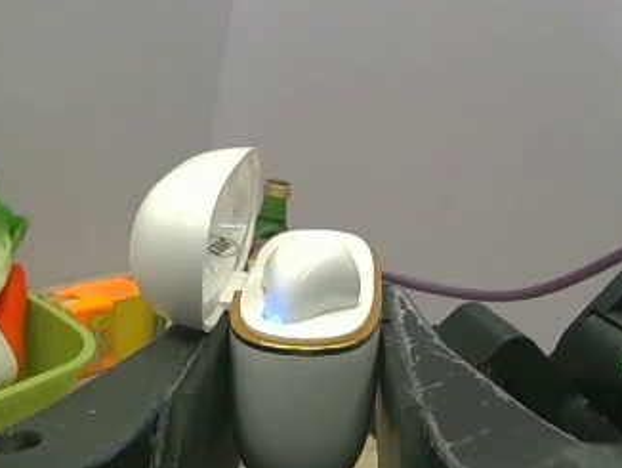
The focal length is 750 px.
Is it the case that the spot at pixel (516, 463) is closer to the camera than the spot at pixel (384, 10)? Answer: Yes
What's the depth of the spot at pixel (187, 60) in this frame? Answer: 97 cm
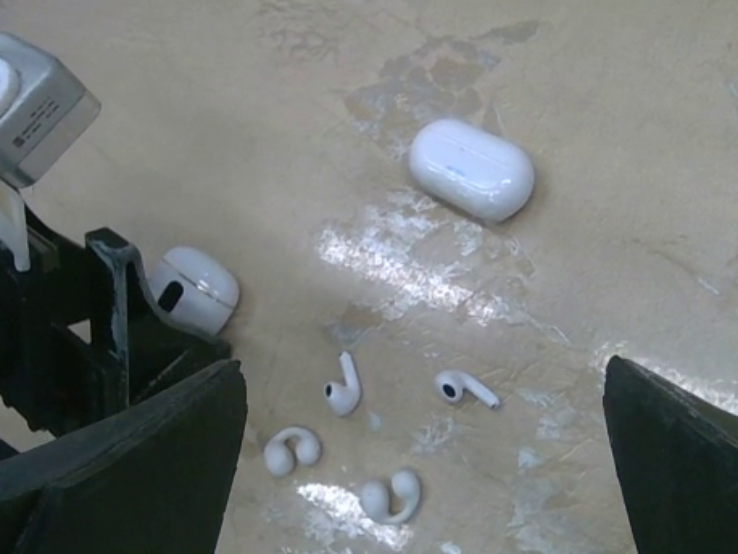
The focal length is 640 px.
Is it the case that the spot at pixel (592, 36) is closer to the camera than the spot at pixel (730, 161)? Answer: No
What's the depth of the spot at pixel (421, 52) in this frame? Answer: 36 cm
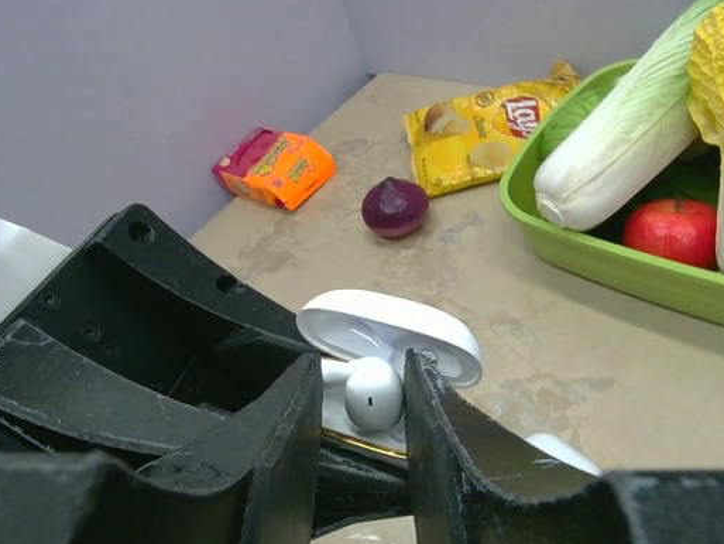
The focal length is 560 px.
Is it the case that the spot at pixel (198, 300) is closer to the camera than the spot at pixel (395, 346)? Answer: No
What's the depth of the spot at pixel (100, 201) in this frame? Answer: 72 cm
